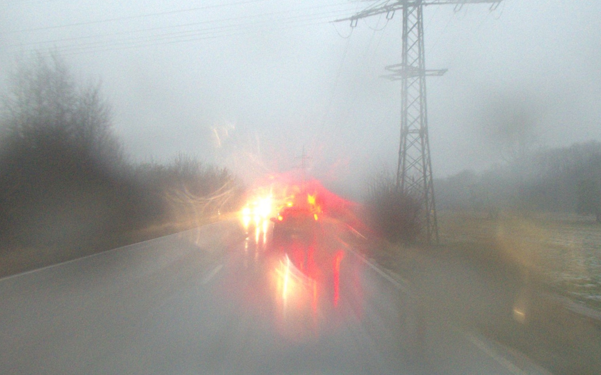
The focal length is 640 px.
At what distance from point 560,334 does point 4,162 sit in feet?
66.7

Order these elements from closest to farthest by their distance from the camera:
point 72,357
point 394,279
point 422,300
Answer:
point 72,357 < point 422,300 < point 394,279

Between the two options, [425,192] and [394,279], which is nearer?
[394,279]

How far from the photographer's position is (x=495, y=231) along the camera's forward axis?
853 cm

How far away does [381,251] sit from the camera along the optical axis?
67.9ft

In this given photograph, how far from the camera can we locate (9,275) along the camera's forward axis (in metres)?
12.9

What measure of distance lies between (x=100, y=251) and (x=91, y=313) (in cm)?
1120

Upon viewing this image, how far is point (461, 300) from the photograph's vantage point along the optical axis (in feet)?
31.2

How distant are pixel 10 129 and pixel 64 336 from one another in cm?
1859

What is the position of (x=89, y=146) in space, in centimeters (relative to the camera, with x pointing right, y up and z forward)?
(-1064, 195, 3226)

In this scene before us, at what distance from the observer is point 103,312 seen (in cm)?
902

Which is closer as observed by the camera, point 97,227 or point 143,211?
point 97,227

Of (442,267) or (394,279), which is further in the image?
(442,267)

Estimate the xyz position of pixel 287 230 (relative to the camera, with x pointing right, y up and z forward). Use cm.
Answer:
(-40, -127, 1960)

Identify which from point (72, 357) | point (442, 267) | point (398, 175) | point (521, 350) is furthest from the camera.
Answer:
point (398, 175)

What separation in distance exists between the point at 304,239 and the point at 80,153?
17.2 metres

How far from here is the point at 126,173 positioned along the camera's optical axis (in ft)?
124

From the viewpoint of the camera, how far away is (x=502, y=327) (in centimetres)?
792

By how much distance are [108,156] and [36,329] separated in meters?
28.8

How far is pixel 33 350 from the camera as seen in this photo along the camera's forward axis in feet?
21.1

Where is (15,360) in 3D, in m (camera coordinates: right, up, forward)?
(-2.71, -1.58, 6.05)

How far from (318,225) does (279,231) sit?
122 centimetres

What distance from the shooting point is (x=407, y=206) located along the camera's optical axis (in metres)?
29.6
